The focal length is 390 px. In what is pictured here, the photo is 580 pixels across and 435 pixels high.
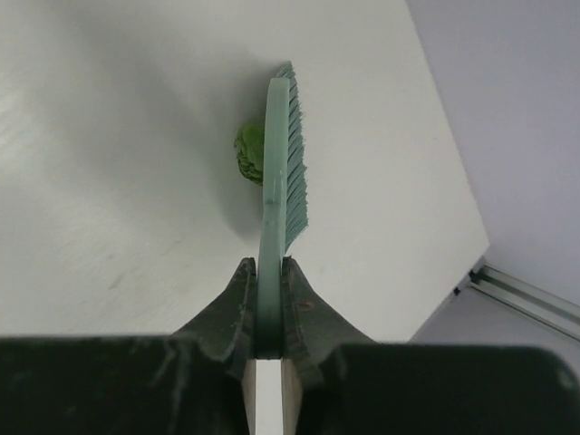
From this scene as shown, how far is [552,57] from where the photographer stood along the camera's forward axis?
269 millimetres

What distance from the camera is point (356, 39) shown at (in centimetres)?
28.1

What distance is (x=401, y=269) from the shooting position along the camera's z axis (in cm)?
38.9

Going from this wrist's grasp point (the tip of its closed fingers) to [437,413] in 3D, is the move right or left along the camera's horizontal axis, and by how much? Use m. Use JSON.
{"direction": "right", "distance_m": 0.021}

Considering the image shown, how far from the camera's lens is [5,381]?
30mm

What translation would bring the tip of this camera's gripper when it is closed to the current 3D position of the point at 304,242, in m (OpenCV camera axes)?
(0.020, 0.002, 0.161)

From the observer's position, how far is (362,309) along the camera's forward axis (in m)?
0.376

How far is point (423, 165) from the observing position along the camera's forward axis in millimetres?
359

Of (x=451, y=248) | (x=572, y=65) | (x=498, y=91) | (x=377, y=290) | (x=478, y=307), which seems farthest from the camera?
(x=478, y=307)

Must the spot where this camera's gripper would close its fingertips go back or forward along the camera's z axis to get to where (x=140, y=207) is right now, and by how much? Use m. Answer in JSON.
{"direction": "forward", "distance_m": 0.084}

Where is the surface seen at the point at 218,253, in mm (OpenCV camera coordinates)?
(-51, 25, 273)

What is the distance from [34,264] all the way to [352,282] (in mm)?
250

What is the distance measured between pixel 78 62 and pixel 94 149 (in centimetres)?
4.5

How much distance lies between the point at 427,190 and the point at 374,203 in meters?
0.067

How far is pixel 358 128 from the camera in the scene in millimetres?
305

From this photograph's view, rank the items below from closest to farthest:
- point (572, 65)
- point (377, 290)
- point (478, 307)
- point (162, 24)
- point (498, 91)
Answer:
point (162, 24), point (572, 65), point (498, 91), point (377, 290), point (478, 307)

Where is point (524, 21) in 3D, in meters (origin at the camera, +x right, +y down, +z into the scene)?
(0.155, -0.130, 0.264)

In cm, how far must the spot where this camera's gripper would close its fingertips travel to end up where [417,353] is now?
11.8

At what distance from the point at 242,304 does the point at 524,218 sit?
379 mm

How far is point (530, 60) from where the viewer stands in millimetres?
279

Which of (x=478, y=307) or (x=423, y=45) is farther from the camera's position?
(x=478, y=307)

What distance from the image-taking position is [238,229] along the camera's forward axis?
275 mm

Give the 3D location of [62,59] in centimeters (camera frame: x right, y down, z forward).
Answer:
(-11.5, -8.0, 19.0)

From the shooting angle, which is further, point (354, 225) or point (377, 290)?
point (377, 290)

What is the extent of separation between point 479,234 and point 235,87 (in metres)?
0.335

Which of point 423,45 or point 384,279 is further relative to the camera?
point 384,279

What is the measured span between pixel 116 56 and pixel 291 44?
11.0 centimetres
